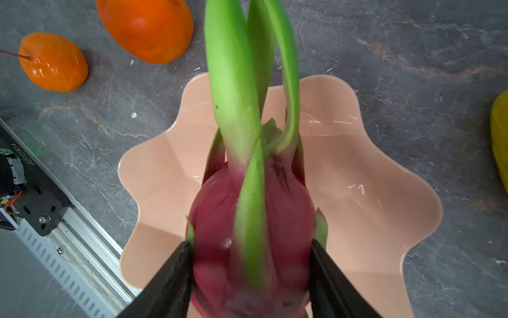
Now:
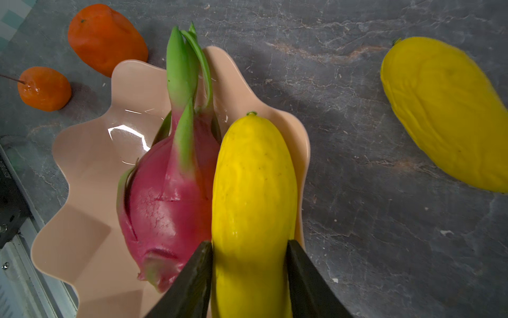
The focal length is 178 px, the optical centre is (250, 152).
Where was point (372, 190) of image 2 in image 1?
[444, 221]
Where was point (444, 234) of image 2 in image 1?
[498, 263]
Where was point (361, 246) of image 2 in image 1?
[421, 265]
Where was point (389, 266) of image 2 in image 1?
[442, 281]
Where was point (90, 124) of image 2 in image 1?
[154, 141]
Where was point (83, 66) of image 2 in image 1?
[95, 29]
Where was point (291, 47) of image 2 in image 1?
[388, 50]
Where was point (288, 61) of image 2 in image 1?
[382, 70]
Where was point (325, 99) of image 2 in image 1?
[417, 124]
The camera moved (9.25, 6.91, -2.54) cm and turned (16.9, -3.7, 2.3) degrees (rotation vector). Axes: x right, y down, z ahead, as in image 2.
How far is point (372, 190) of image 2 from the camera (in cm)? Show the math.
Match in image 1: (444, 221)
Lens distortion: small
Corrected for the turn = (444, 221) rotated by (-16.9, 3.7, -2.3) degrees = (517, 291)
Parallax in x = 517 - 372 = 145 px
Pixels from centre = 517 - 250 = 267 px
Depth = (focal length * move right - pixels from centre * move ahead) / parallax = (178 * 9.25 - 267 * (-2.54)) / 145 = (1646.5 - (-678.18)) / 145 = 2324.68 / 145 = 16.0 cm
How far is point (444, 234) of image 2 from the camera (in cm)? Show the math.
Match in image 1: (498, 263)
Lens distortion: small, but non-square pixels can throw off triangulation
Depth by eye ≈ 14.3 cm
